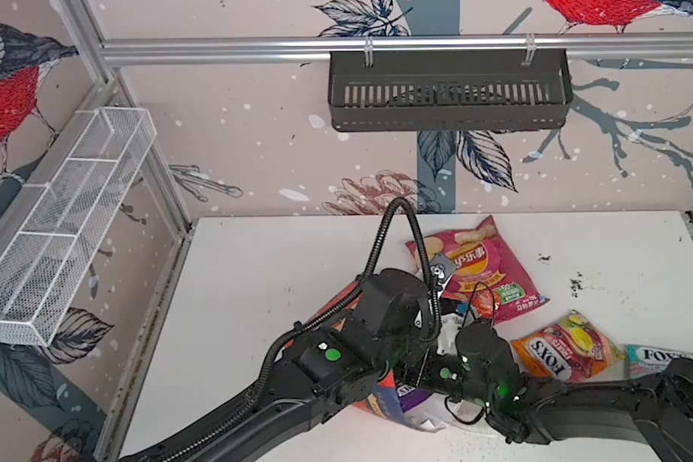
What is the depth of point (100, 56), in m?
0.93
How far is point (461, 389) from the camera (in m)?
0.77
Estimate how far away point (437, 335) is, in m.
0.69
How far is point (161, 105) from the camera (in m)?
1.05
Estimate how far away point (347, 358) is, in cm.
55.2
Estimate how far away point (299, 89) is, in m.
1.04
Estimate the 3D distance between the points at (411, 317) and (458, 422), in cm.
28.4
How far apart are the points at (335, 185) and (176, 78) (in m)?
0.38
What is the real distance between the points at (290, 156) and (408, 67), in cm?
33.6
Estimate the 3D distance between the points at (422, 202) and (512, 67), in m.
0.38
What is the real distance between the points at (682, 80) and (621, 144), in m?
0.17
